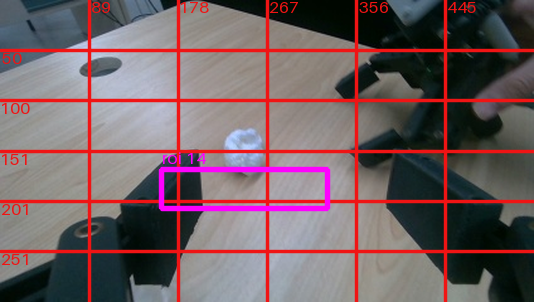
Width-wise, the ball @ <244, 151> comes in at 3 cm.
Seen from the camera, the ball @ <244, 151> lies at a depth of 21 cm.
